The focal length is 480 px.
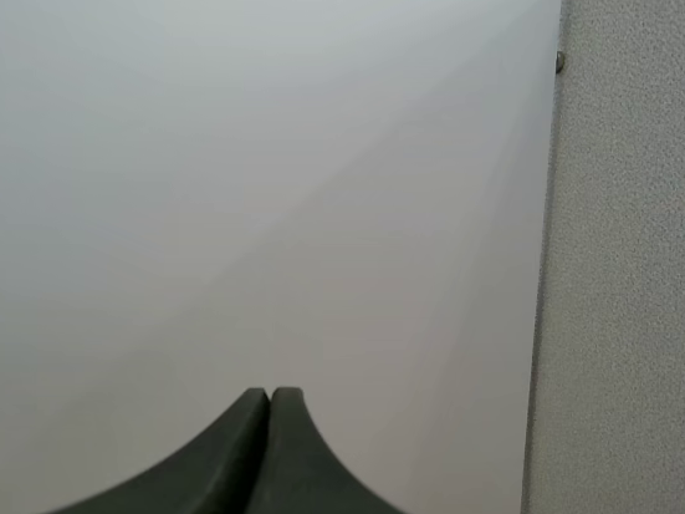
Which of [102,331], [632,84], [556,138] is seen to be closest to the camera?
[102,331]

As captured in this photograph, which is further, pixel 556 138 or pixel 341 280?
pixel 556 138

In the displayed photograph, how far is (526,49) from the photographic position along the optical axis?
0.464 metres

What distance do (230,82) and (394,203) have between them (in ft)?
0.563

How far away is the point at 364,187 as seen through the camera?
1.399ft

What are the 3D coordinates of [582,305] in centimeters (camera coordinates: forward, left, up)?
(47.1, -23.2, -4.7)

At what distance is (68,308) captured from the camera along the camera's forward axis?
35.7cm

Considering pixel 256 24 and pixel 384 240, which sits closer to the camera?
pixel 256 24

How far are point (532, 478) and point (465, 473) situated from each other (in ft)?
0.301

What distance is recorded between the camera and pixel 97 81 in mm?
342

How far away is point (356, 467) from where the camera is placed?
0.471 m

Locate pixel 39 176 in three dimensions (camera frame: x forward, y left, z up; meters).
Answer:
(0.337, 0.217, 0.058)

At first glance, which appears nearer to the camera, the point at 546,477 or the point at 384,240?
the point at 384,240

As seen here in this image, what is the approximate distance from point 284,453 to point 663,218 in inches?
16.33

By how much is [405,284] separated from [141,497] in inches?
16.03

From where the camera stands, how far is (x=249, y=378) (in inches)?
16.43

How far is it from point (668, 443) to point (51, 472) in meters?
0.503

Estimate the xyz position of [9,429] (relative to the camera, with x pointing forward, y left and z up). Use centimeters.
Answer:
(35.6, 25.8, -13.4)

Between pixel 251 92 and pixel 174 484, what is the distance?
358 mm

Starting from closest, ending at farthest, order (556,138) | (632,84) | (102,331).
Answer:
(102,331) < (632,84) < (556,138)

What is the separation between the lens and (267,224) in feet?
1.317

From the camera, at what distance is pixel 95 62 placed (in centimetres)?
34.0

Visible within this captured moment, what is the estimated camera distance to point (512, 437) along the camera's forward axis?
0.538 m
